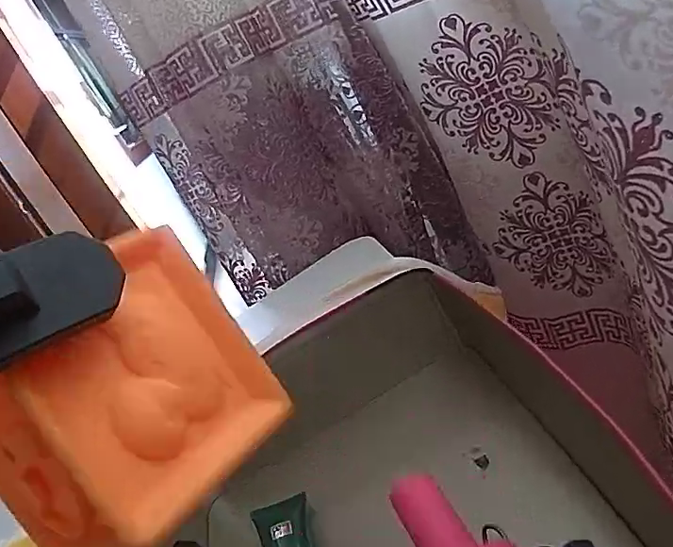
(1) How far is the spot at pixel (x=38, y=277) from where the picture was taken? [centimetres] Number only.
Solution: 9.2
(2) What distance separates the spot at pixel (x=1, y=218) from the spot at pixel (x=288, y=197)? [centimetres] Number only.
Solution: 119.9
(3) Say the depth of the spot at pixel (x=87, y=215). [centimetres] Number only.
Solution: 248.6
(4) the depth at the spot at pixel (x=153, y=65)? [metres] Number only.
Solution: 0.540
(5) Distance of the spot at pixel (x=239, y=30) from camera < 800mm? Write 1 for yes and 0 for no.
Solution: 1
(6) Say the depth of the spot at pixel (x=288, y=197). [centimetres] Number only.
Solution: 56.8
